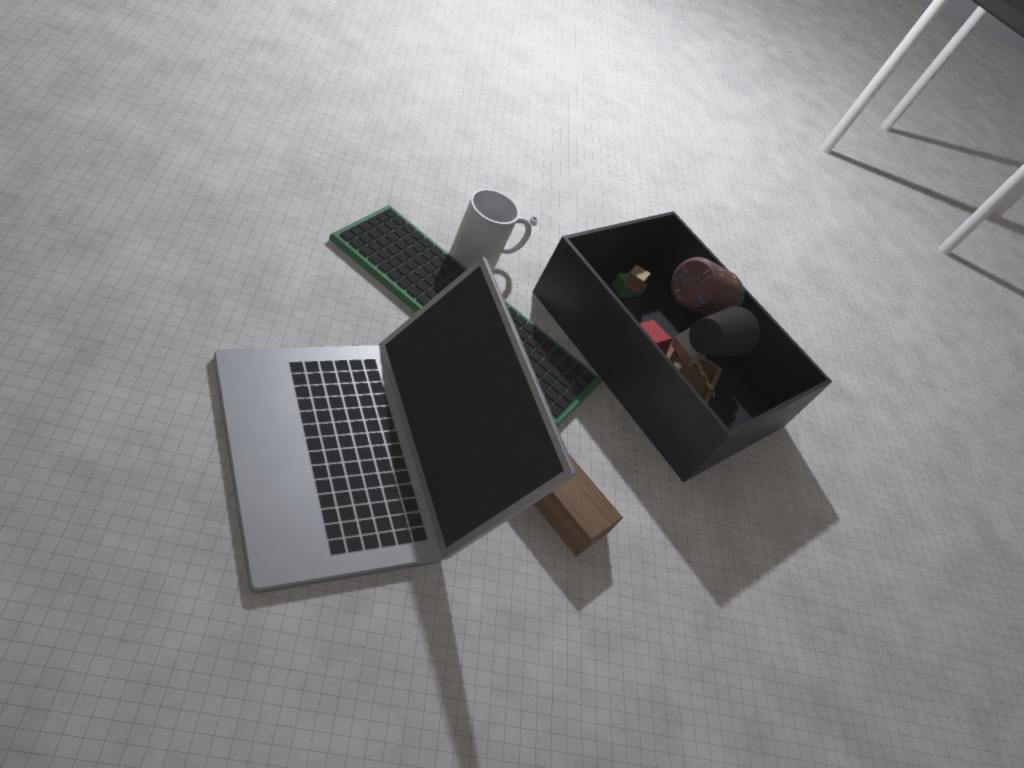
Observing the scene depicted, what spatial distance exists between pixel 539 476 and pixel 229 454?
1.139ft

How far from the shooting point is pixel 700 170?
1681mm

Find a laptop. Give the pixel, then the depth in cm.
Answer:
(387, 442), 95.4 cm

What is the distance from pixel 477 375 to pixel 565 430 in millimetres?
213

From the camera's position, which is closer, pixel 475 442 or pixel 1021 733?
pixel 475 442

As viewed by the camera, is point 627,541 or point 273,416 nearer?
point 273,416

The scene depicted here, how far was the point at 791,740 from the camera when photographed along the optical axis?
3.005 ft

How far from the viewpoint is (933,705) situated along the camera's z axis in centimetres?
102.2

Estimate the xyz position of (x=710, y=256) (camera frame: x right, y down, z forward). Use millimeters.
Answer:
(322, -207, 1271)

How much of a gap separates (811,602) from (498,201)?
0.727m

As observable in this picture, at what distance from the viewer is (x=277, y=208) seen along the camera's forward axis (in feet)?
3.779

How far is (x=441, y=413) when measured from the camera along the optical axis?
0.943 meters

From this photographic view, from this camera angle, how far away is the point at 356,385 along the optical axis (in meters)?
0.989

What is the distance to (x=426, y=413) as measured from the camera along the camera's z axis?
95.8 cm

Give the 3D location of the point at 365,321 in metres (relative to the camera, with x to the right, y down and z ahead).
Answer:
(-0.202, -0.086, 1.078)

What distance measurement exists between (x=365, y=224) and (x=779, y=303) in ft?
2.587

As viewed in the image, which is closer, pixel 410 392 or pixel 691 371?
pixel 410 392

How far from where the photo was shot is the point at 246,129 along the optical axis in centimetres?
123.5
